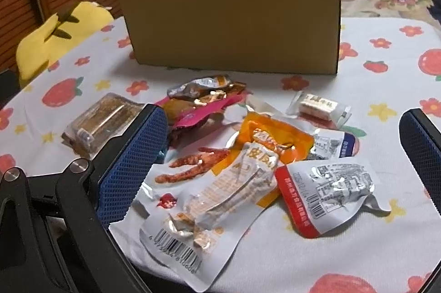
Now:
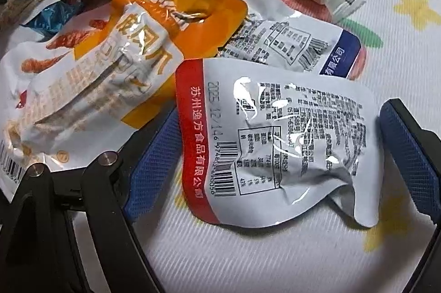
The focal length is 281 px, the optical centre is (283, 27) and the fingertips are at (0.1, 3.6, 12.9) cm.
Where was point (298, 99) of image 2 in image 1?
[335, 168]
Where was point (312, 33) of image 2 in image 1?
[330, 137]
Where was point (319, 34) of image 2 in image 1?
[333, 137]
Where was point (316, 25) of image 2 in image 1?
[331, 133]
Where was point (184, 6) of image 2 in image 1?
[280, 141]
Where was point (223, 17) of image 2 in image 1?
[301, 145]
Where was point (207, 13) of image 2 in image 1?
[293, 143]
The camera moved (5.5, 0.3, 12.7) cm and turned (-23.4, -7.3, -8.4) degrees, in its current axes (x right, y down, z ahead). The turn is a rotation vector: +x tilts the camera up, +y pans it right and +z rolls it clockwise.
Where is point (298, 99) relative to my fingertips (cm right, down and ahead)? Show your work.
Match in image 1: (335, 168)
Lens distortion: too large to triangulate
Depth by eye ≈ 10.1 cm
Right of the camera = (x - centre x) × depth / focal length = (298 - 283) × 10.1 / 281 = 0.5 cm
Down from the camera = (y - centre y) × depth / focal length = (99 - 27) × 10.1 / 281 = 2.6 cm
Offset = (right, down, depth) - fingertips = (0.5, 2.6, 10.1) - (0.1, 3.6, 12.9) = (0.4, -1.0, -2.8) cm
Between the fingers? maybe
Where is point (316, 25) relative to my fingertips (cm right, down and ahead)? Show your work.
Match in image 1: (331, 133)
Lens distortion: small
With the camera's turn undone = (331, 133) rotated by (23.4, 7.3, 8.4) degrees = (357, 23)
Parallax in x = 357 - 316 = 41 px
Pixels from centre = 357 - 283 = 74 px
Depth = (focal length × move right - pixels from centre × move ahead) / parallax = (281 × 5.5 - 74 × 12.7) / 41 = (1545.5 - 939.8) / 41 = 605.7 / 41 = 14.8 cm
Right of the camera = (x - centre x) × depth / focal length = (316 - 283) × 14.8 / 281 = 1.7 cm
Down from the camera = (y - centre y) × depth / focal length = (25 - 27) × 14.8 / 281 = -0.1 cm
Offset = (right, down, depth) - fingertips = (1.7, -0.1, 14.8) - (0.1, 3.6, 12.9) = (1.6, -3.7, 1.9) cm
Between the fingers? no
